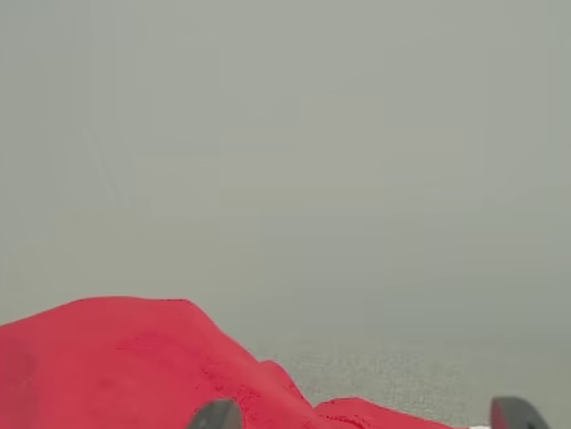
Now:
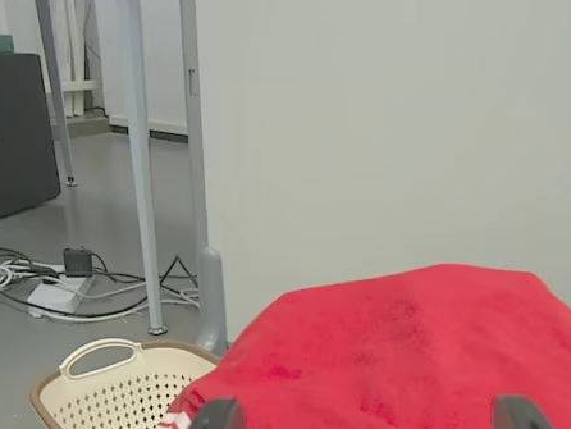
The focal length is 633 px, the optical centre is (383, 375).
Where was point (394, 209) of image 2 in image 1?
[125, 215]
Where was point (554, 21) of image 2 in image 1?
out of view
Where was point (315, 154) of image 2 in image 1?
[20, 159]
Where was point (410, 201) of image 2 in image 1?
[141, 205]
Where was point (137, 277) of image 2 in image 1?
out of view
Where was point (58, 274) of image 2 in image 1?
out of view
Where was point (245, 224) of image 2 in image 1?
out of view
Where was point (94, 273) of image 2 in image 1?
out of view
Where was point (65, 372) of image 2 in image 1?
out of view
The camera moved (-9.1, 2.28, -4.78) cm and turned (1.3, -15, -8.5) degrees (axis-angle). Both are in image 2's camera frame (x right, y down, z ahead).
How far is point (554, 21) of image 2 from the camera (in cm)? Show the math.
Match in image 1: out of view, so can't triangulate
Depth ~ 69.5 cm
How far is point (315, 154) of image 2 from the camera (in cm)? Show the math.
Match in image 1: (20, 159)
Lens distortion: too large to triangulate
Depth ~ 87.7 cm
